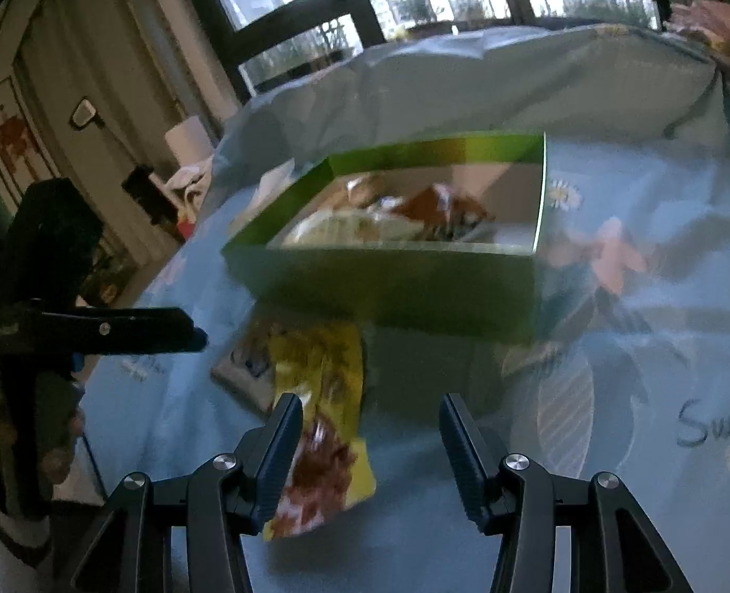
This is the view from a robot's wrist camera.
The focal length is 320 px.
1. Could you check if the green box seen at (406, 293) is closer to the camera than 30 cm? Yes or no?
Yes.
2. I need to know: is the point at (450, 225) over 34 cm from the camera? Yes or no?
No.
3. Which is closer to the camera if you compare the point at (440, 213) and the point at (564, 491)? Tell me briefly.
The point at (564, 491) is closer to the camera.
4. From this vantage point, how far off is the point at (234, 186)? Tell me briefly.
Its depth is about 72 cm.
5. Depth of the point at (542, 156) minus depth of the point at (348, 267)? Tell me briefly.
5 cm more distance.
